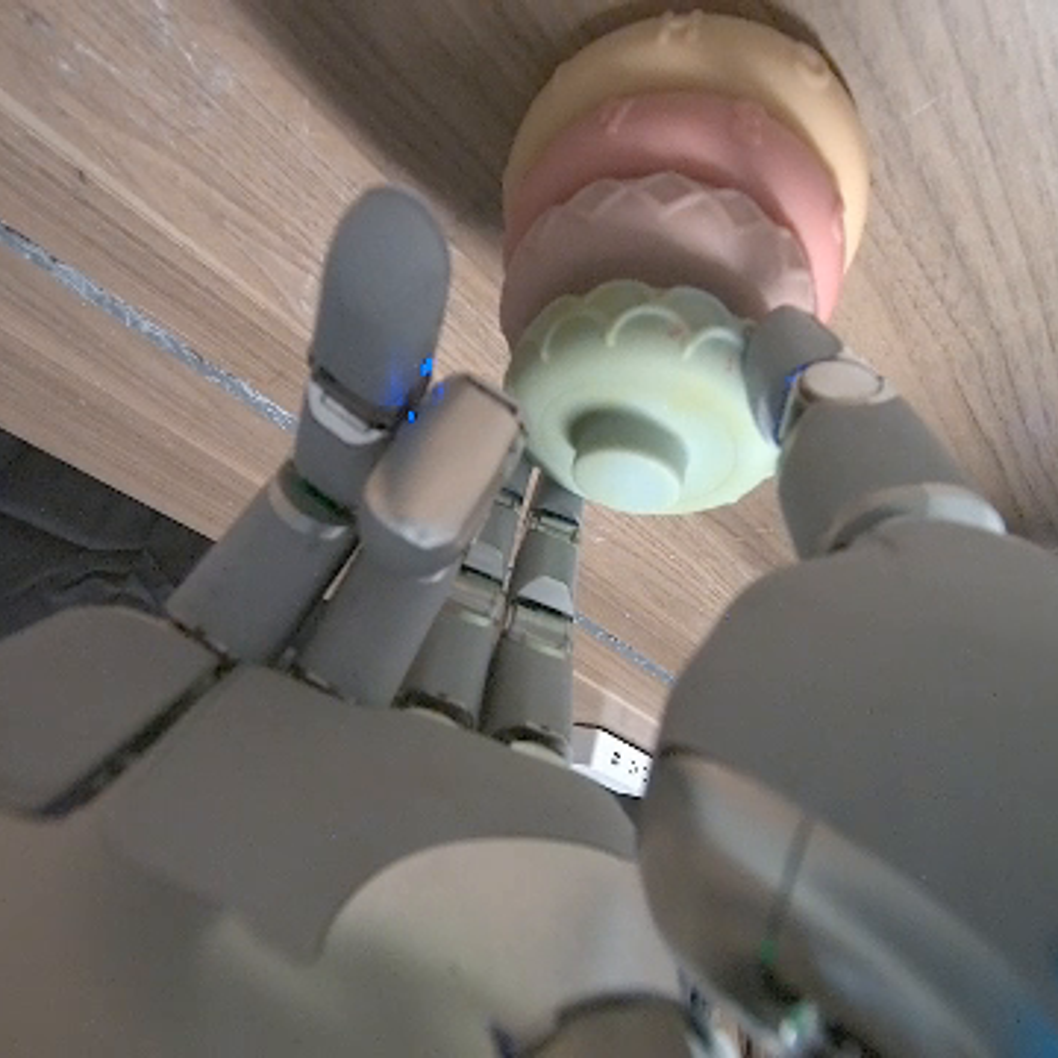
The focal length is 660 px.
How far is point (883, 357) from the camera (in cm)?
20.5
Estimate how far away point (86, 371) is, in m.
0.366
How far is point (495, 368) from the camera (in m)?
0.264
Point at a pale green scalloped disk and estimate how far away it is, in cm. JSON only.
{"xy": [627, 383], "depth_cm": 12.5}
